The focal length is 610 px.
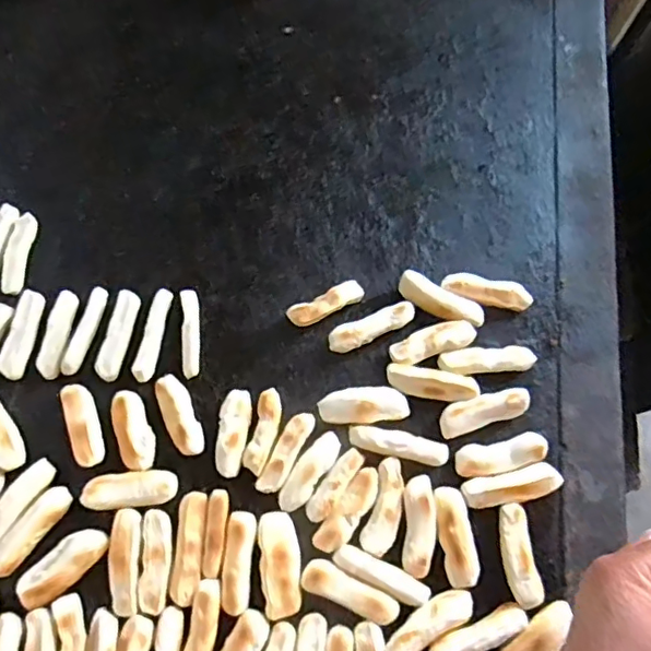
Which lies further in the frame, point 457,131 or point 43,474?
point 457,131

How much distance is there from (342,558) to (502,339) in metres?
0.21

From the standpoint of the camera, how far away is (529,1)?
586 mm

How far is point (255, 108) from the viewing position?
553mm

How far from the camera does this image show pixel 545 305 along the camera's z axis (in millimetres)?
505

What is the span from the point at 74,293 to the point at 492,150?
37.5 cm

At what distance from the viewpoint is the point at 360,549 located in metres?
0.44

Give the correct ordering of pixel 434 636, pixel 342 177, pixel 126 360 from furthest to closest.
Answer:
pixel 342 177 > pixel 126 360 > pixel 434 636

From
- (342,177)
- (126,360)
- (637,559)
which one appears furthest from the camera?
(342,177)

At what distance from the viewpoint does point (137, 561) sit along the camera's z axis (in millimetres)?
435

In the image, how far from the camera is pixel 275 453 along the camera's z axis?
17.93 inches

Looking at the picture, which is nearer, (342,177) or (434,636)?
(434,636)

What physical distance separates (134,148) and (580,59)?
415mm

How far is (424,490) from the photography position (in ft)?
1.46

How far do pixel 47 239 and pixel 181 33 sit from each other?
23.3 centimetres

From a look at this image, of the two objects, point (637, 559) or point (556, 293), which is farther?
point (556, 293)

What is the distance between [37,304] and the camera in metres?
0.50

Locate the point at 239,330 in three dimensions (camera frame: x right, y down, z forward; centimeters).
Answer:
(-6.9, 0.4, 49.7)

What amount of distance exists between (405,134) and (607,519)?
35.1cm

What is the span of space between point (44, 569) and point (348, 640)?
22.0 cm

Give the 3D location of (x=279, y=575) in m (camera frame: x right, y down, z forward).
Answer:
(-0.033, 0.175, 0.431)

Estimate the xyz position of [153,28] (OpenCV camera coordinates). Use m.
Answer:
(-0.162, -0.279, 0.578)

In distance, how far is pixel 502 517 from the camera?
0.44m
